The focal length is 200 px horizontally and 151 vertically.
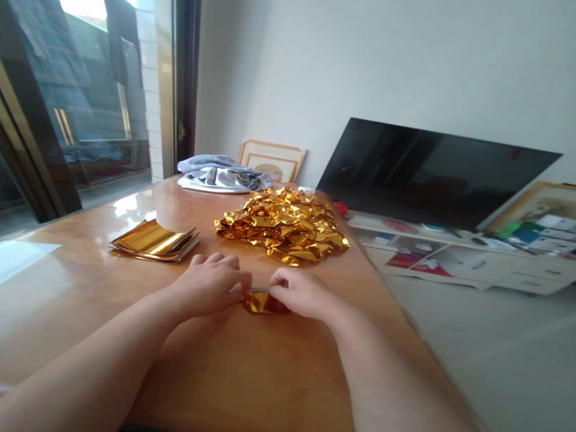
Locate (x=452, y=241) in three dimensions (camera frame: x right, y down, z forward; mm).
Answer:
(1162, 252, 1668)

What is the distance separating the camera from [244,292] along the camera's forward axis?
0.334 metres

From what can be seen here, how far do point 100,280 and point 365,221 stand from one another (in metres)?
1.545

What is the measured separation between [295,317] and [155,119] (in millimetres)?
1571

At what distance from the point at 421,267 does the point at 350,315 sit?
1.973 m

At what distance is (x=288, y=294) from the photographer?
296 millimetres

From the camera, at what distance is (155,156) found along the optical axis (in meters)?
1.331

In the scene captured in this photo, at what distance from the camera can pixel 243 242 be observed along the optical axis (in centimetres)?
51.0

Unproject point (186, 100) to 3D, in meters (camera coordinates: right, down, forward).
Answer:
(-0.582, -0.878, 1.115)

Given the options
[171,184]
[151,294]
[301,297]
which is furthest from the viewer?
[171,184]

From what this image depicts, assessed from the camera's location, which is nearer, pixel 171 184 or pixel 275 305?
pixel 275 305

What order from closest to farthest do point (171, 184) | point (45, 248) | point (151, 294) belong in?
point (151, 294) < point (45, 248) < point (171, 184)

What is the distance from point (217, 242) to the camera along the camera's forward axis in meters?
0.539

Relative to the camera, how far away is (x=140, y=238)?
382 millimetres

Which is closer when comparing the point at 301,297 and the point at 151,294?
the point at 151,294

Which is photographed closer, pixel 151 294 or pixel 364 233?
pixel 151 294

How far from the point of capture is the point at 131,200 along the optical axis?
3.335 m

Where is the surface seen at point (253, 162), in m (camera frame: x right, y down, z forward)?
(-0.275, -0.545, 1.559)

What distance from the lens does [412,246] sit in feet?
6.160

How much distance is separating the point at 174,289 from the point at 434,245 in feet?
7.477

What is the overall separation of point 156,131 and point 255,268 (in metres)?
1.412

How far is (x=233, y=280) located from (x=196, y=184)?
72.8 cm

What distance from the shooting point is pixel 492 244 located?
1792mm
